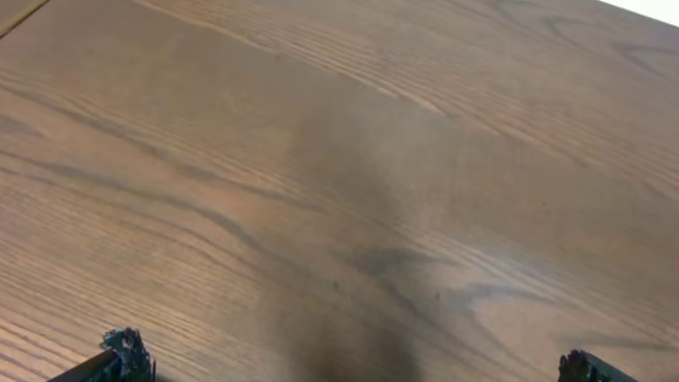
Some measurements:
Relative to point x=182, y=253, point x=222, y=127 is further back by 8.5 cm.
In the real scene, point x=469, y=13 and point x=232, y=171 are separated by 41.8 cm, point to point.
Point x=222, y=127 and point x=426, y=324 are 30.1 cm apart.
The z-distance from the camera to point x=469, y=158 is 52.1 cm.
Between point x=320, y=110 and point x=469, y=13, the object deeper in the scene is point x=469, y=13.
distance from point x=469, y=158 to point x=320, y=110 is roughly 17.9 cm
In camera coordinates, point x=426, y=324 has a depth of 41.2 cm.
